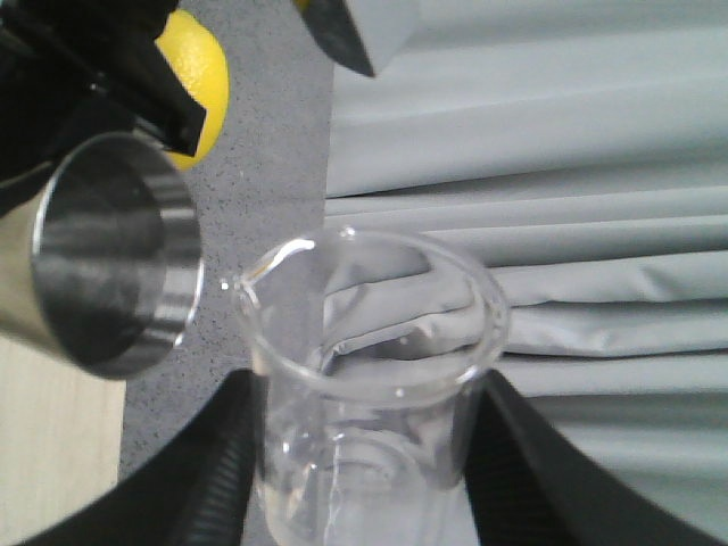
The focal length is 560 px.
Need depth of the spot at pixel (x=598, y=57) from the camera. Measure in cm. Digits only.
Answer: 65.9
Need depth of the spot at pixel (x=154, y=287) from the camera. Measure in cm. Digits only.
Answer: 12.8
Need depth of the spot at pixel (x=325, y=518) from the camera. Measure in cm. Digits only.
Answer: 11.4
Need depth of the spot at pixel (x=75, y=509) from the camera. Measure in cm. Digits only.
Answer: 27.6
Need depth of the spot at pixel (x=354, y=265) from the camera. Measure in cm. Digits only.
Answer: 11.4
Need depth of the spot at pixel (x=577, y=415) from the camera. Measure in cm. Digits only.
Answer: 53.9
